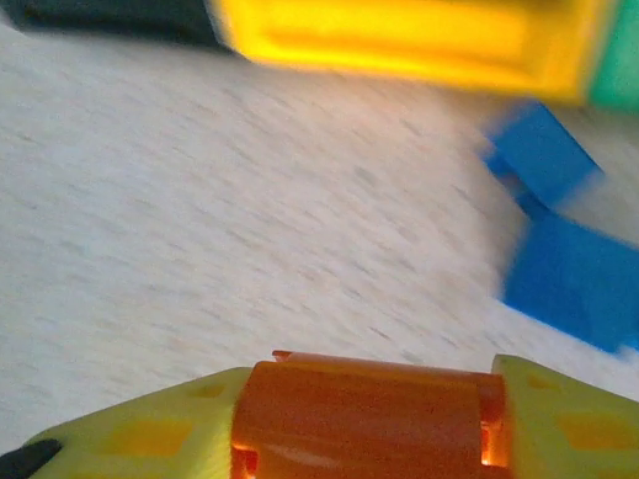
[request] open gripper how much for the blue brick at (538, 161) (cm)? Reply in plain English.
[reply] It's about 2.9 centimetres across.
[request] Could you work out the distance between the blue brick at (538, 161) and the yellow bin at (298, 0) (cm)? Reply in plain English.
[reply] 9.2 centimetres
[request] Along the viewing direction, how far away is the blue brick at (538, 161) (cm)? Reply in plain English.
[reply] 14.6 centimetres or so.
